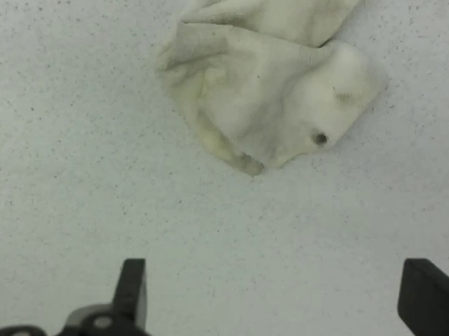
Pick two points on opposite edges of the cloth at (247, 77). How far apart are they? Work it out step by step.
True size: about 19.0 cm
Edges: (159, 77), (386, 77)
Size in the image = 386 - 159 = 227 px
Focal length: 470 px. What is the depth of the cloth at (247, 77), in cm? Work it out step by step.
Distance from the camera = focal length * true size / size in the image = 470 * 19.0 / 227 = 39.3 cm
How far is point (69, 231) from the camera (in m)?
0.481
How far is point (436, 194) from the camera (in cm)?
47.9
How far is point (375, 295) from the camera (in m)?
0.571
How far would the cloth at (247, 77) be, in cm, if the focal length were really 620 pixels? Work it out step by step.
Distance from the camera = focal length * true size / size in the image = 620 * 19.0 / 227 = 51.9 cm
